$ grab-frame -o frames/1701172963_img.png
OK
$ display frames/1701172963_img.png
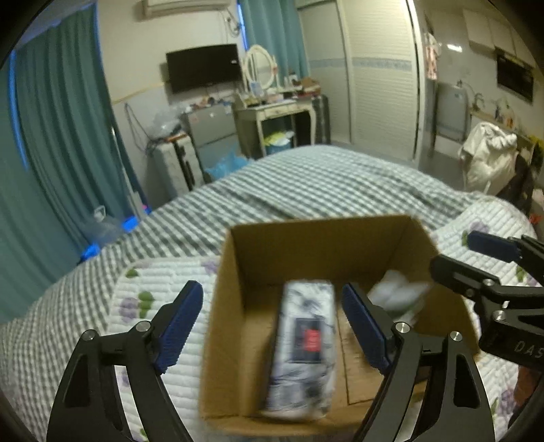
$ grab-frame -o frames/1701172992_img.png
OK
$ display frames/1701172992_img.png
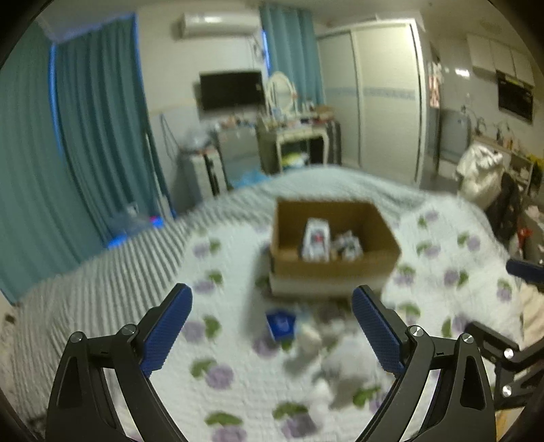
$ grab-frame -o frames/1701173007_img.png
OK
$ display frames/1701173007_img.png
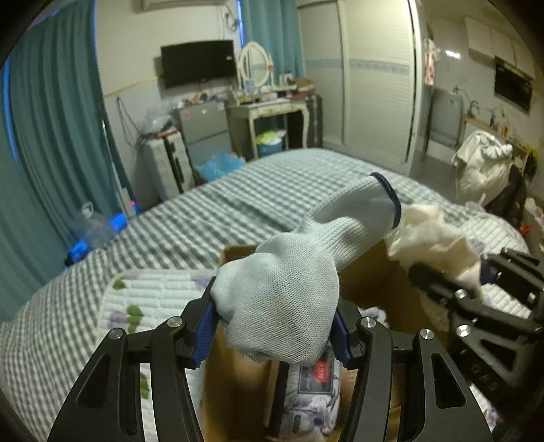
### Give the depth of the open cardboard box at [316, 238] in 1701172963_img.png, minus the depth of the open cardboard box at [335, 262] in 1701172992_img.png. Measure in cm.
-6.9 cm

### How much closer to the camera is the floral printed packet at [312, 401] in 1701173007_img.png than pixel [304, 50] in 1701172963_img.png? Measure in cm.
178.6 cm

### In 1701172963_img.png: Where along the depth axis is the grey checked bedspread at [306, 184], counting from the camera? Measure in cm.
45.5 cm

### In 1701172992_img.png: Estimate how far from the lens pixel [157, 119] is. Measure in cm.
159.6 cm

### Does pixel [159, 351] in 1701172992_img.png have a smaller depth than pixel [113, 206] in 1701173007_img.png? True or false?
True

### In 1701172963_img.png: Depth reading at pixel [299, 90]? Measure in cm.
182.7 cm

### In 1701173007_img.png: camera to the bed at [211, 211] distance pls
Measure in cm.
40.5 cm

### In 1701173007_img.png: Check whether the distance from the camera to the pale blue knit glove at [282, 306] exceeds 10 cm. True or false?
False

